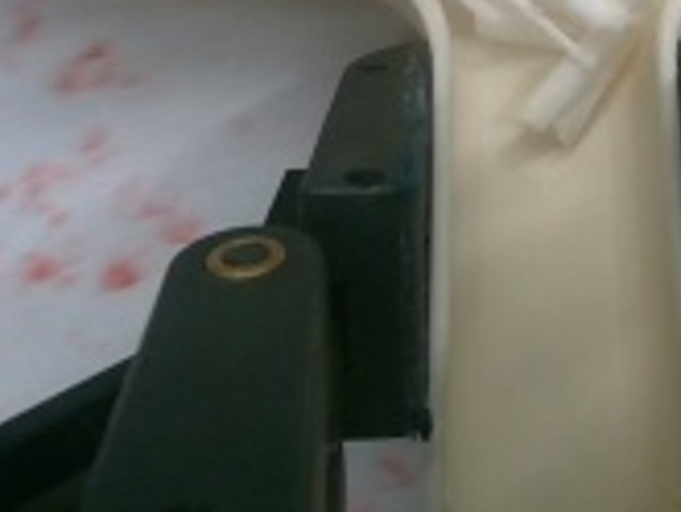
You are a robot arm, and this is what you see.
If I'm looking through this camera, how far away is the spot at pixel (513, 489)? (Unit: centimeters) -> 9.4 centimeters.
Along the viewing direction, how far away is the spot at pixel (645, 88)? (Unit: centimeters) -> 8.8 centimeters.
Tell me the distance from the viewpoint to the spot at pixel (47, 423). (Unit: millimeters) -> 66 millimeters.
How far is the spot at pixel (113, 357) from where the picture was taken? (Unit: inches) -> 4.7 inches.
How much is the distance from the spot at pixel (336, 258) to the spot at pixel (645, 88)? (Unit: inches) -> 1.5 inches.
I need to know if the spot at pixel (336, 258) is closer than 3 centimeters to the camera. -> Nope.
